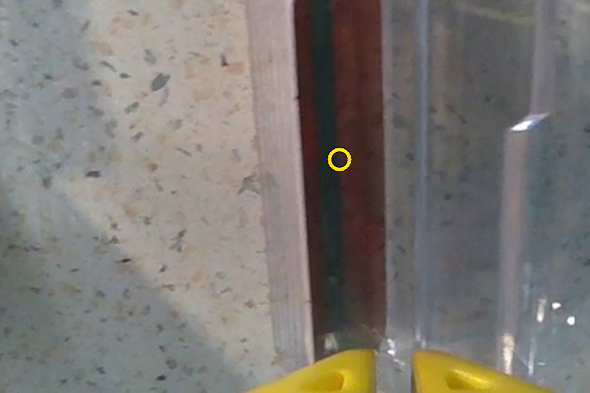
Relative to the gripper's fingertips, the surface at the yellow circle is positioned 0.5 inches to the left, 0.3 inches up and 2.3 inches forward.
